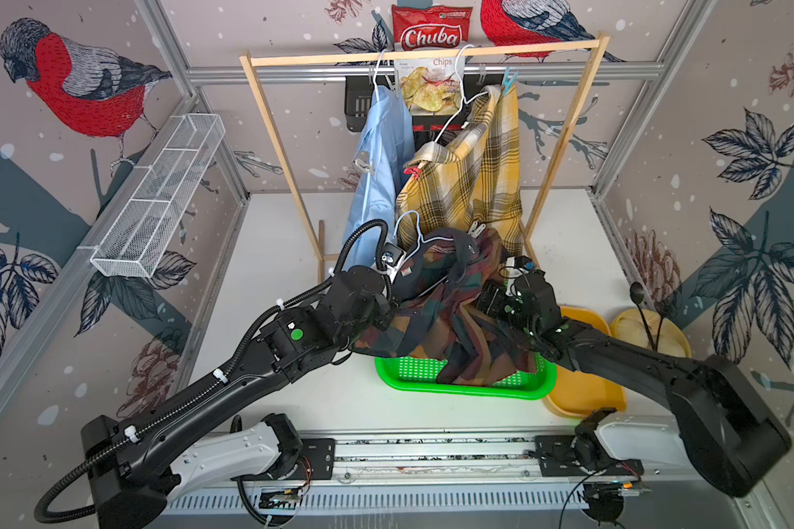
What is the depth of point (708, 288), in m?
0.848
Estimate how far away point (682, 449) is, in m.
0.462
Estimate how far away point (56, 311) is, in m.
0.570
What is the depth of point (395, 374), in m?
0.863
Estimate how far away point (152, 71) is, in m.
0.854
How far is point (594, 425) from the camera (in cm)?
64.9
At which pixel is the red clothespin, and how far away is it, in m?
(416, 171), 0.695 m
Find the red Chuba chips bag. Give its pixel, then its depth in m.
(429, 87), 0.876 m
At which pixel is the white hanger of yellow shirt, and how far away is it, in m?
(481, 94), 0.731 m
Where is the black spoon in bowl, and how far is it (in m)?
(637, 289), 0.903 m
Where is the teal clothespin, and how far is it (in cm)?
(508, 82), 79.0 cm
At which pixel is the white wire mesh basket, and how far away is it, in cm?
(140, 237), 72.1 cm
